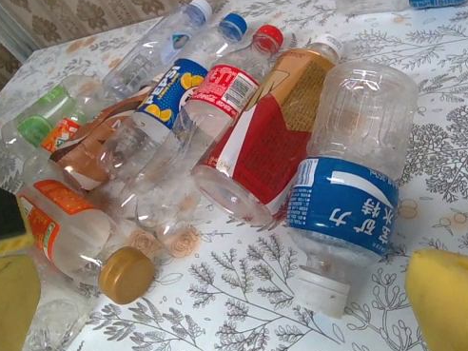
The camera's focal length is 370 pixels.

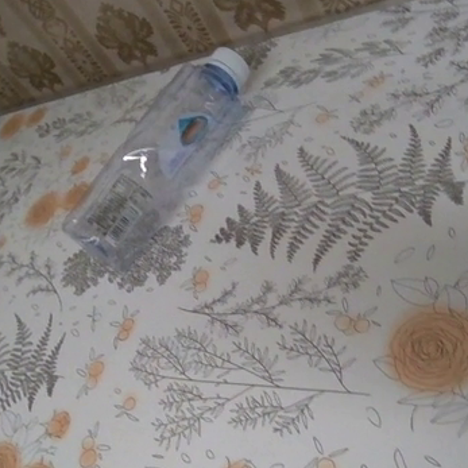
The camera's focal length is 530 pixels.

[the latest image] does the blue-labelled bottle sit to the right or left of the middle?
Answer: left
